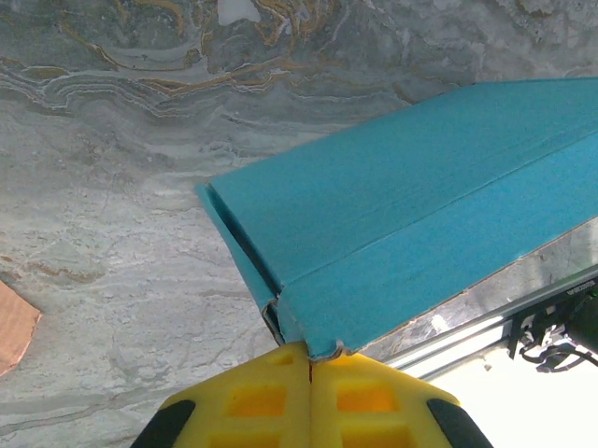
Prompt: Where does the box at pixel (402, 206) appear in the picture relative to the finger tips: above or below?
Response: Above.

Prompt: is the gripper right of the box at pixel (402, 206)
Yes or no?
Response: No.

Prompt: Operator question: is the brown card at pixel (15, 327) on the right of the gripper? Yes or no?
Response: No.

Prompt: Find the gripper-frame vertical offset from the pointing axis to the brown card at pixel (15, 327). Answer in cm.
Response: Down 4.8 cm.

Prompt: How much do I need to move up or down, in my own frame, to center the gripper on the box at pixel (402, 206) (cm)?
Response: Up 2.5 cm.

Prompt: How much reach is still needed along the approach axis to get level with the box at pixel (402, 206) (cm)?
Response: 4.2 cm.

